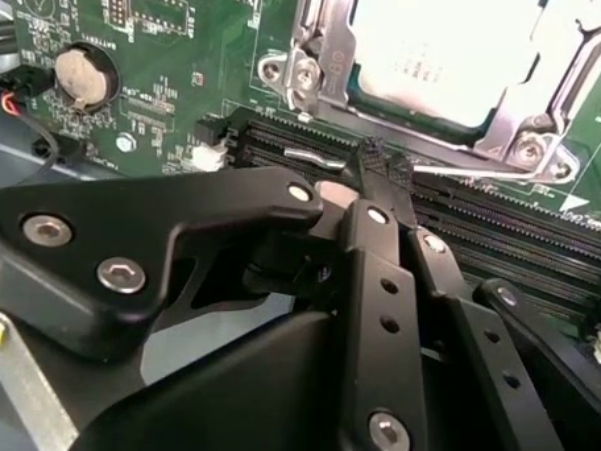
Of pixel column 27, row 306 and the cpu cover seen at column 314, row 16, which is a longer way from the camera?
Of pixel column 27, row 306 and the cpu cover seen at column 314, row 16, the one farther from the camera is the cpu cover seen at column 314, row 16.
What's the difference between how far pixel column 179, row 99 is and how far pixel column 204, row 234 is from the camera?
The camera's distance to pixel column 179, row 99 is greater than its distance to pixel column 204, row 234 by 9.2 cm.
Depth to pixel column 563, row 53, please.
The camera is separated from pixel column 563, row 53 by 13.0 cm.
Measured from the camera, is pixel column 65, row 216 farther than pixel column 373, row 207? True or false?
false
Give the depth of pixel column 473, row 16 relative to the camera.
The z-distance from the camera to pixel column 473, row 16 is 13.0 cm.
